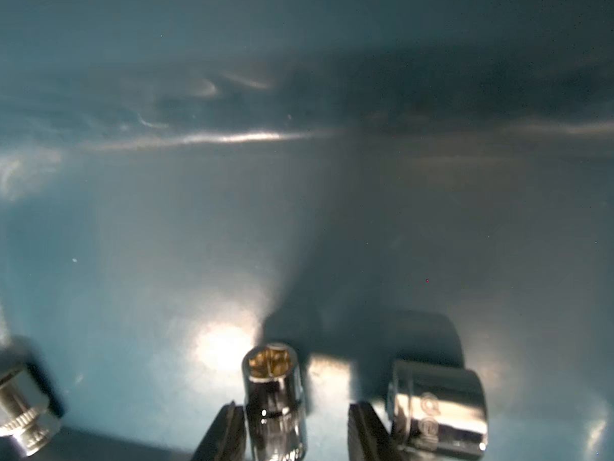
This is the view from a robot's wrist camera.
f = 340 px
### Quick one: lateral offset from the jaws to the small chrome cylindrical socket seen at (269,366) in millimetres? Roughly is fine.
left: 10

### i need the depth for the small chrome cylindrical socket seen at (269,366)
In millimetres, please. Roughly is fine. Number only.
95

